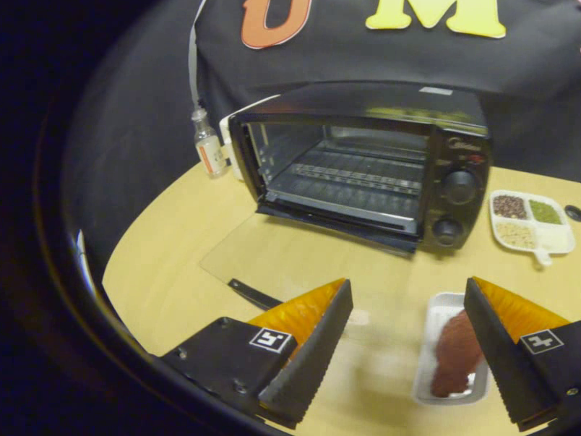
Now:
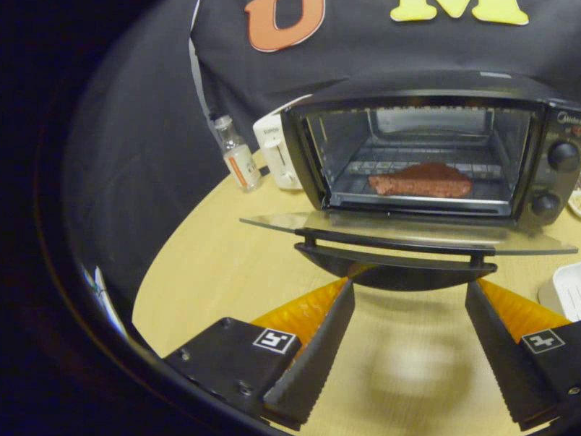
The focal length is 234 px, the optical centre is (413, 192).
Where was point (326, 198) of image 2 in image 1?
[263, 194]
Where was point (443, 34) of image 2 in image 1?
[414, 44]
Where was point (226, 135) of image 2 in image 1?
[200, 126]
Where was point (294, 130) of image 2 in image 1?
[237, 134]
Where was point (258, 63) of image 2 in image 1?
[245, 58]
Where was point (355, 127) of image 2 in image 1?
[303, 132]
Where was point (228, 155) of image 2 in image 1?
[200, 144]
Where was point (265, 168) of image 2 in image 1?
[228, 160]
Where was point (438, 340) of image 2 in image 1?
hidden
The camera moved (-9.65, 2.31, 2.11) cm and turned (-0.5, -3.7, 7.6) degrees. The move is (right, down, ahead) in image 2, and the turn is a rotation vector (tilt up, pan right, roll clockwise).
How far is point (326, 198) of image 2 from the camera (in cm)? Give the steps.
Match in image 1: (263, 194)
Lens distortion: too large to triangulate
Depth by eye ≈ 30.7 cm
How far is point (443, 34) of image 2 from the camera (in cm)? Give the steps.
Match in image 1: (414, 44)
Lens distortion: too large to triangulate
Depth by eye ≈ 44.0 cm
